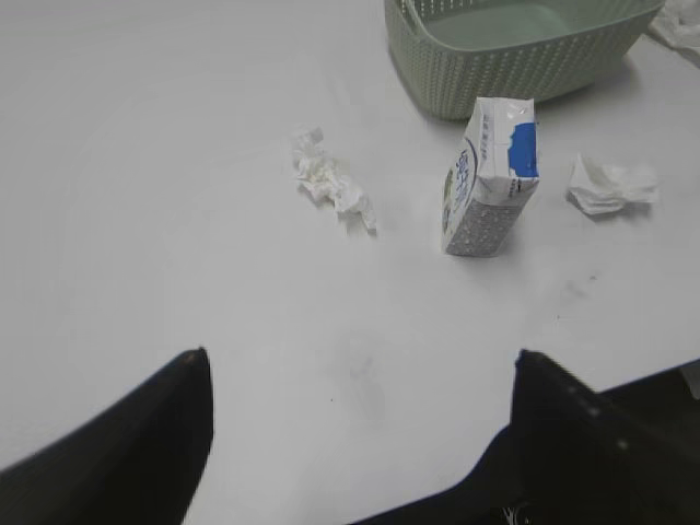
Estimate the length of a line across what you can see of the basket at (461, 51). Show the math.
Real size: about 18.8 cm
Edges: (394, 60), (619, 60)
Size in pixels = 619 - 394 = 225 px
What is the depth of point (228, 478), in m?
0.34
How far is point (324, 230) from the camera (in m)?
0.42
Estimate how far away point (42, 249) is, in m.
0.41
